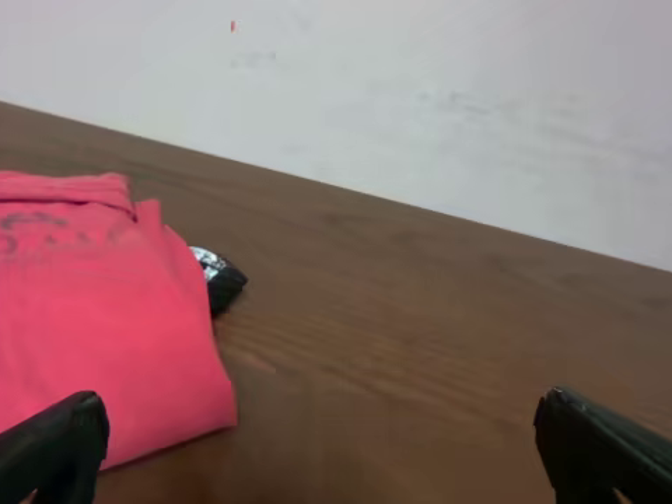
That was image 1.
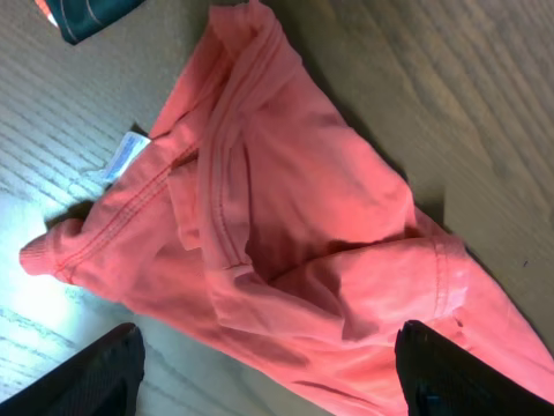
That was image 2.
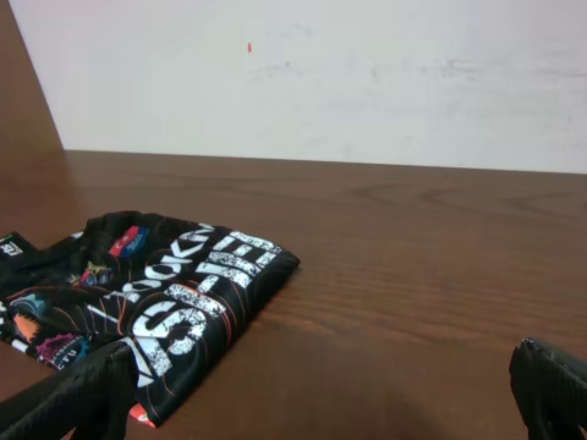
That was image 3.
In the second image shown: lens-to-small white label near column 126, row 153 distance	0.209 metres
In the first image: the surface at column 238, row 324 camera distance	0.353 metres
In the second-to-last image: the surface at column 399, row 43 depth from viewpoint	0.233 metres
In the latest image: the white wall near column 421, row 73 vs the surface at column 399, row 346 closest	the surface at column 399, row 346
